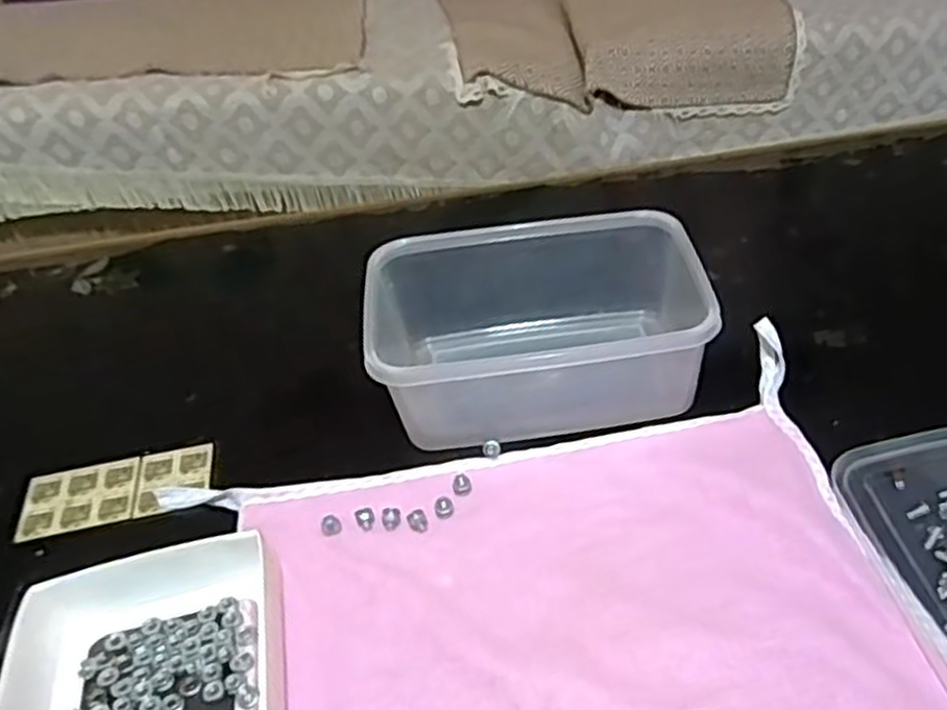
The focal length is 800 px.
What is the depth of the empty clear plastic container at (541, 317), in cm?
60.1
